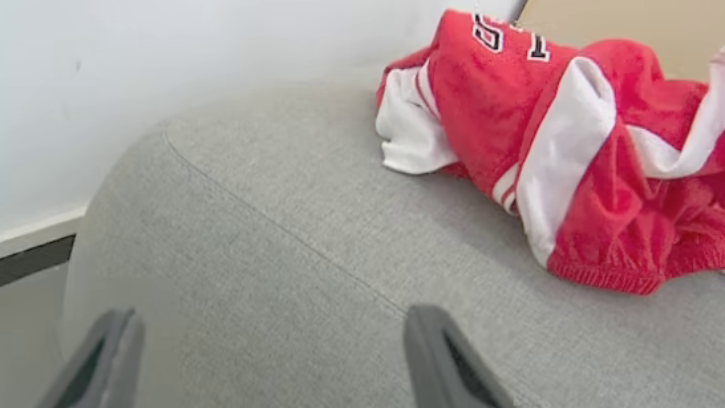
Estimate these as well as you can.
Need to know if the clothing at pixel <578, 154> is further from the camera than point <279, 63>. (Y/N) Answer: N.
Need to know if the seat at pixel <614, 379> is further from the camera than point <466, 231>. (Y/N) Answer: N.
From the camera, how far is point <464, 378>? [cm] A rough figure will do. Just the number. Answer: 9
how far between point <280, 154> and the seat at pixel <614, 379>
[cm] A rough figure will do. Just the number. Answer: 24
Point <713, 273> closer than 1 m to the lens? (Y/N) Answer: Y.
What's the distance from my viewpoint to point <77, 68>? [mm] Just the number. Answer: 632
